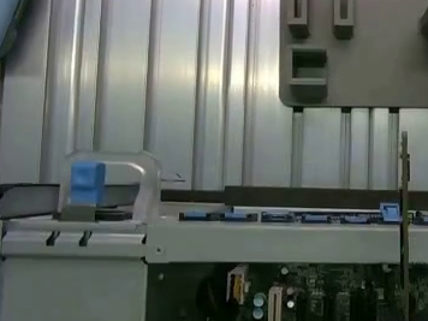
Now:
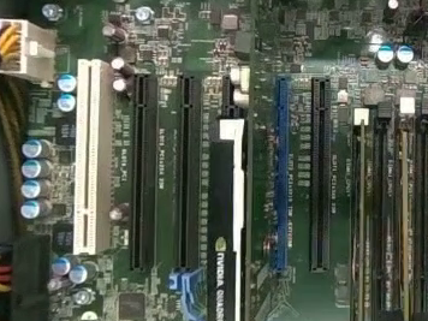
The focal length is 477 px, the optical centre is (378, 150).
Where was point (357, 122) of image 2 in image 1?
out of view
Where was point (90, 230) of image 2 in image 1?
out of view
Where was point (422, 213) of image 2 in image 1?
out of view
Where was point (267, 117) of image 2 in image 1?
out of view
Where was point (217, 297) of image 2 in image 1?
out of view
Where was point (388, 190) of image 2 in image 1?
out of view
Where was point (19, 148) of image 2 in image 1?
out of view
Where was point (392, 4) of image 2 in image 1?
out of view
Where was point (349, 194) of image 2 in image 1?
out of view
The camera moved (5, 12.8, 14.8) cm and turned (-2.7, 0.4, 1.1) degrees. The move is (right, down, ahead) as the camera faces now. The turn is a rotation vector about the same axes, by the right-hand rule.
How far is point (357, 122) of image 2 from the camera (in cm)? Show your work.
In image 1: out of view, so can't triangulate
Depth ~ 21.1 cm
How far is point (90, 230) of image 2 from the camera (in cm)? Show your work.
In image 1: out of view, so can't triangulate
Depth ~ 20.4 cm
